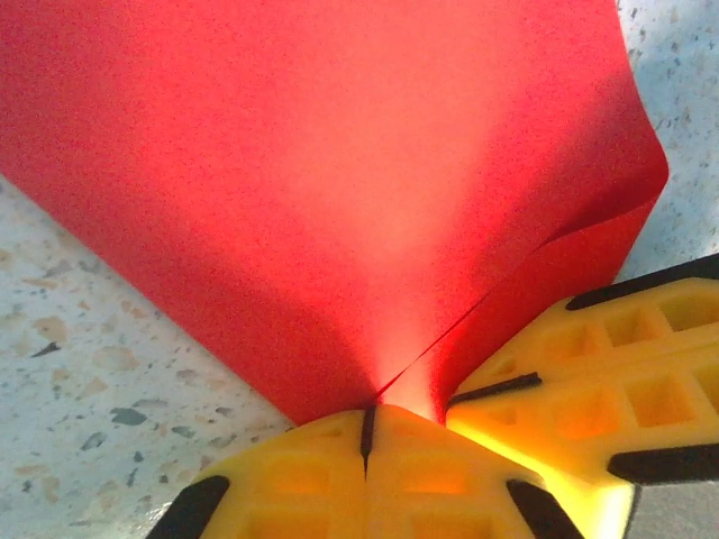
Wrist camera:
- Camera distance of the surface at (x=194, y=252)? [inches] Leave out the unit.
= 2.5
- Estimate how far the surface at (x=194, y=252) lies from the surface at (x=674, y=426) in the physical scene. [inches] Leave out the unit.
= 3.1
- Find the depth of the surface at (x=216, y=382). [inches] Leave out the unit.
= 2.9
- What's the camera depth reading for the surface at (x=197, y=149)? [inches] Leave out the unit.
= 2.4
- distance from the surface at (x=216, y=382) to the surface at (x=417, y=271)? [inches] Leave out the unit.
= 1.6
